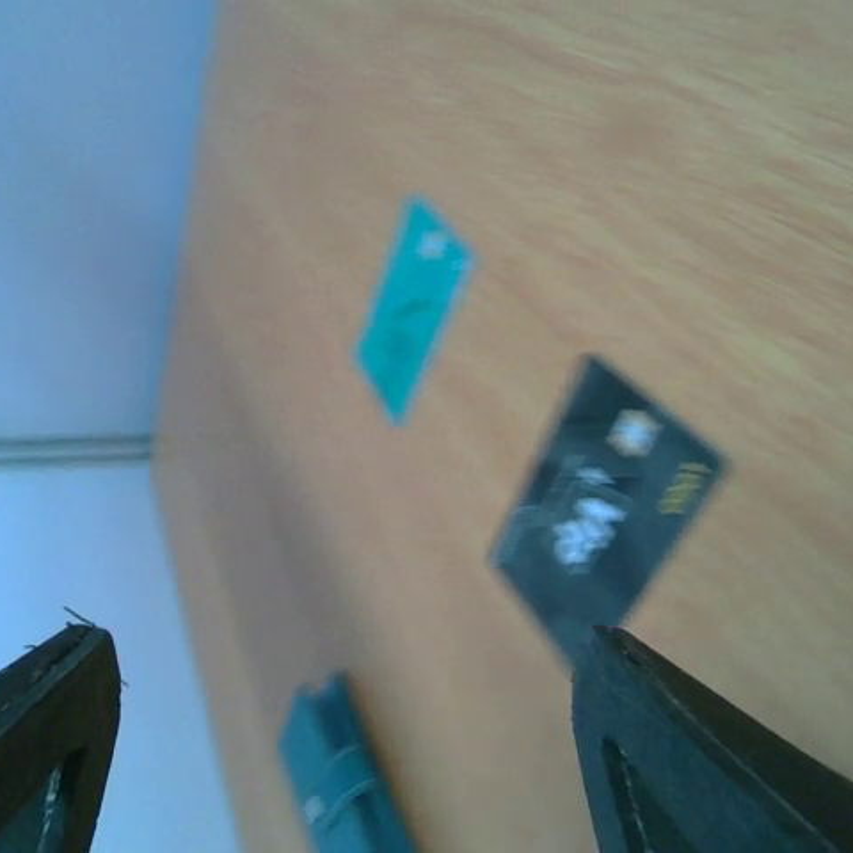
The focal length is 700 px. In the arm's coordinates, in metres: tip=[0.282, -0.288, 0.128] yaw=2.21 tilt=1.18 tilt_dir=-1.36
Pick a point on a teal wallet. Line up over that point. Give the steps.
Teal wallet: at (350, 816)
Going straight down, the gripper lands at: (851, 577)
Gap right in the image ~ -0.183 m
Gap up in the image ~ -0.154 m
Image right, in the arm's axes = (cos(yaw), sin(yaw)) = (cos(2.21), sin(2.21)) = (-0.597, 0.803)
Image up, in the arm's axes = (-sin(yaw), cos(yaw)) = (-0.803, -0.597)
Move = gap right * image right + gap up * image up = -0.183 * (-0.597, 0.803) + (-0.154) * (-0.803, -0.597) = (0.233, -0.055) m
New position = tip + move = (0.282, -0.288) + (0.233, -0.055) = (0.515, -0.343) m
Length of the move = sqrt(0.233**2 + (-0.055)**2) = 0.239 m
Lined up already (within 0.02 m)? 0.239 >= 0.02, so no
